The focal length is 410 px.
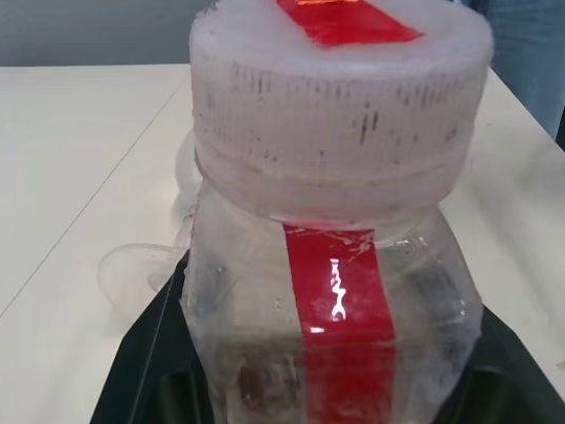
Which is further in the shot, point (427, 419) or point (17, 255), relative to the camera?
point (17, 255)

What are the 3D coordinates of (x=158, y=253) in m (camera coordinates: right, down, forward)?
(-0.083, 0.028, 0.276)

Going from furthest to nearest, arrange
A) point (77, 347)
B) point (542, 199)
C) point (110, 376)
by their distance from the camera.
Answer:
point (542, 199) → point (77, 347) → point (110, 376)

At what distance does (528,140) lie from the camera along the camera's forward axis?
0.38 metres

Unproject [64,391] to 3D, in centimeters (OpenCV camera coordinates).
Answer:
(-10.9, 9.0, 20.3)

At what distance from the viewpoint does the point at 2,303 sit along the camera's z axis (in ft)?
0.82

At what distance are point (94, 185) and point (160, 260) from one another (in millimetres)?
129

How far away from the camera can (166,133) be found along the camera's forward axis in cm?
42.3

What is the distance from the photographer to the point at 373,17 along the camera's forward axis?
0.07 meters

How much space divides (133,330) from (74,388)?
173mm

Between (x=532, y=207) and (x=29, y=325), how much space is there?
34.1 cm

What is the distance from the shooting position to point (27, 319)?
0.24 metres

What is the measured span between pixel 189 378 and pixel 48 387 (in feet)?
0.63

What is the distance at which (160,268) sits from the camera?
0.26 meters

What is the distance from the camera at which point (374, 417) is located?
0.206ft

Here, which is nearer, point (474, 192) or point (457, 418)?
point (457, 418)

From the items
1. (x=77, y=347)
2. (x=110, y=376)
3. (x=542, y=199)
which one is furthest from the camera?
(x=542, y=199)

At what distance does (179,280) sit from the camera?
73 mm

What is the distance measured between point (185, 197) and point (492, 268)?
22.4 cm

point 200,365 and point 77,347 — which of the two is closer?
point 200,365

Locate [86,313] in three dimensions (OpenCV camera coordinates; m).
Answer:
(-0.115, 0.060, 0.240)

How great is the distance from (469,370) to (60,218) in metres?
0.33

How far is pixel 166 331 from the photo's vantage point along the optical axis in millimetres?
65
